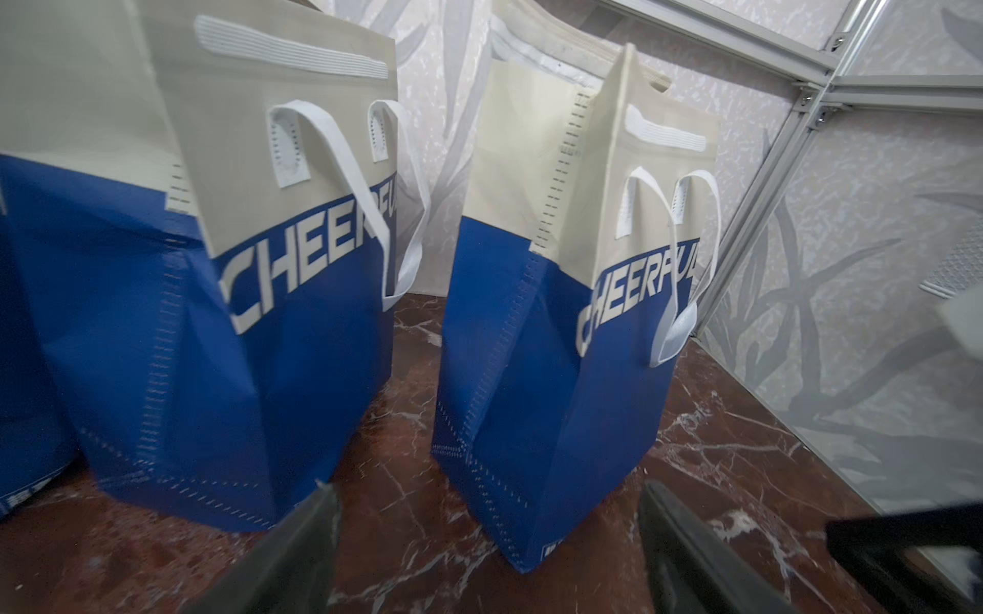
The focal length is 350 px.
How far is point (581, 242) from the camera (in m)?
0.146
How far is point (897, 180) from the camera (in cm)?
42.8
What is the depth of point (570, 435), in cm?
18.6
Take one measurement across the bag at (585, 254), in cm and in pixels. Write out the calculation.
Physical size ≈ 27.2 cm
Opposite edges: (535, 566), (618, 54)
Size in the image = √((618 − 535)² + (566 − 54)²) = 519 px
